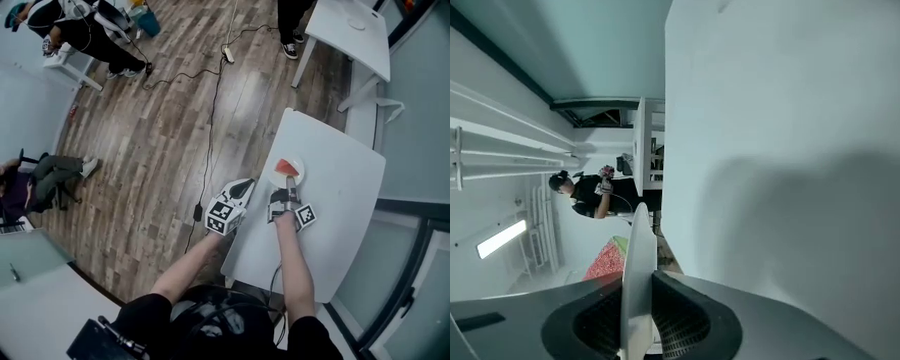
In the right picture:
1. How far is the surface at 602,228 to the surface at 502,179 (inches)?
About 94.4 inches.
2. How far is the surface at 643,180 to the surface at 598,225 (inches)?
About 120.8 inches.
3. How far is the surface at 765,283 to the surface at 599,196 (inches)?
About 58.8 inches.
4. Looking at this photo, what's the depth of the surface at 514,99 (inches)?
It's 29.7 inches away.
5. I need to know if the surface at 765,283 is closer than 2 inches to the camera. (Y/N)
N
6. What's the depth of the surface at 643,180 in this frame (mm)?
Maybe 925 millimeters.
